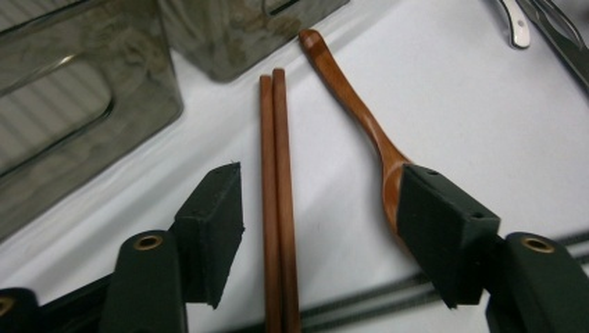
is the brown chopsticks located at (x=278, y=201) further away than 31 cm from cam
Answer in JSON.
Answer:
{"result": false}
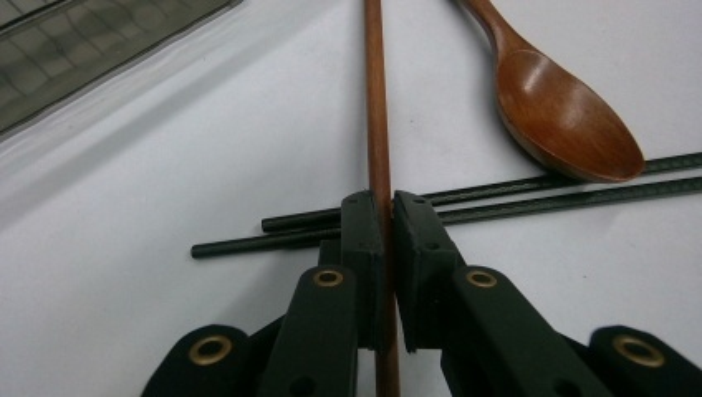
is the brown wooden chopstick located at (x=378, y=106) further away than 23 cm from cam
Answer in JSON.
Answer:
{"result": false}
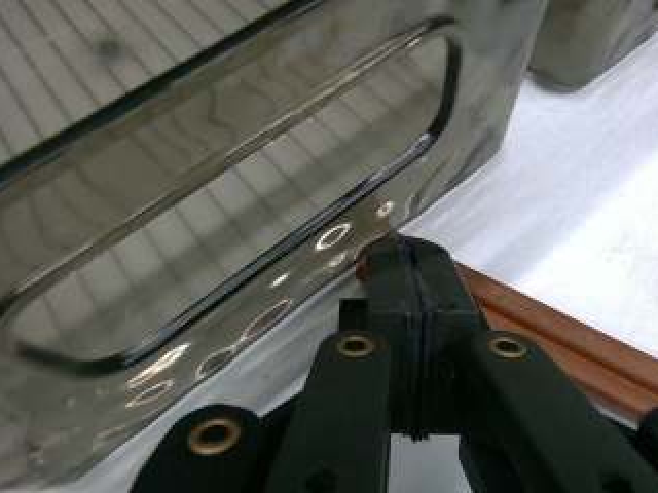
is the brown chopsticks located at (x=628, y=360) further away than 11 cm from cam
Answer in JSON.
Answer:
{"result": false}
